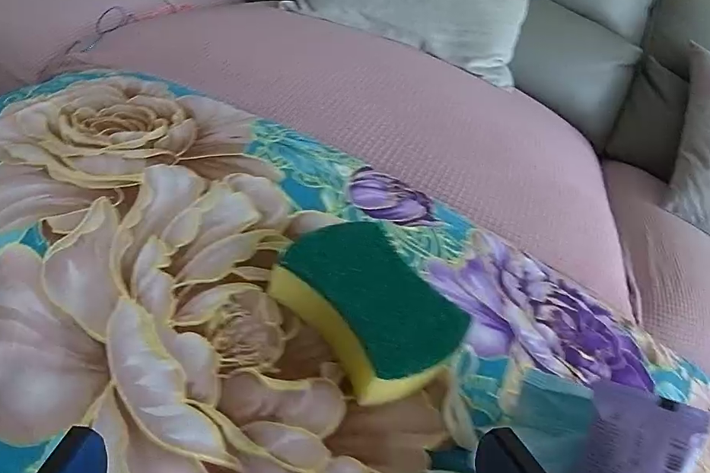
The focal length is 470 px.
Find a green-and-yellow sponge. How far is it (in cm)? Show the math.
Pixel: (370, 311)
Opposite edges: (303, 235), (431, 379)
Size in pixels = sqrt((431 - 303)^2 + (379 - 235)^2) = 193 px
Physical size: about 9.9 cm
Distance = focal length * physical size / size in pixels = 470 * 9.9 / 193 = 24.1 cm
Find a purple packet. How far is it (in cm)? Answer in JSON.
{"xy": [641, 451], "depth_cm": 13.7}
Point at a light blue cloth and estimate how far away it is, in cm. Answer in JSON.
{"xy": [549, 422], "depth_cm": 18.8}
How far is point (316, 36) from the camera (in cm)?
58.2
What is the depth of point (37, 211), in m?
0.247
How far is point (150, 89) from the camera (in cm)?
38.7
